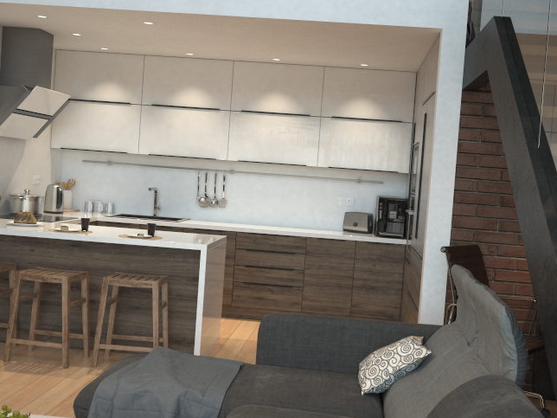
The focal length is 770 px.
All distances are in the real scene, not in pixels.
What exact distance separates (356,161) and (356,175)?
0.35 metres

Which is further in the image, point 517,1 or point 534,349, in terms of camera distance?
point 534,349

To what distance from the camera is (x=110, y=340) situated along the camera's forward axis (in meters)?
5.44

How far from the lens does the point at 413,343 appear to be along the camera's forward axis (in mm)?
3529

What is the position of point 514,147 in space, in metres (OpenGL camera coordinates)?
(1.00, 0.26, -3.21)

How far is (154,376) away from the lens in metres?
3.37

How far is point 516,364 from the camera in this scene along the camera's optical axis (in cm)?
251

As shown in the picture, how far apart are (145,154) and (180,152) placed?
335 mm

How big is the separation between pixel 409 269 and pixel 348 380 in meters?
2.75

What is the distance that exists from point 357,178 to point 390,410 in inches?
175

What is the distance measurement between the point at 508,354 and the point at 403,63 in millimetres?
4488

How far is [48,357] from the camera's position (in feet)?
17.4

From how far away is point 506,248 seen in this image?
16.5 ft

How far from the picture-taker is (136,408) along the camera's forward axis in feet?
10.7

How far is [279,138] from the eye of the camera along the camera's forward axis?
7.25m

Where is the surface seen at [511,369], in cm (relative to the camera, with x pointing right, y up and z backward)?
(78, -53, -253)

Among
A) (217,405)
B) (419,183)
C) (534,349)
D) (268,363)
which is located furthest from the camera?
(419,183)

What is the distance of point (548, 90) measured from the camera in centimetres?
286

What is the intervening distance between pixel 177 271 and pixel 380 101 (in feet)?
9.04

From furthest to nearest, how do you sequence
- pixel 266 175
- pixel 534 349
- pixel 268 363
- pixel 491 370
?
pixel 266 175, pixel 534 349, pixel 268 363, pixel 491 370

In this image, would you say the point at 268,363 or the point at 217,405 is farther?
the point at 268,363

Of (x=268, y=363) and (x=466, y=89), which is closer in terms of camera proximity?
(x=268, y=363)

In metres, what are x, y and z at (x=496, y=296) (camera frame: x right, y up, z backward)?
(0.78, -0.31, -2.72)
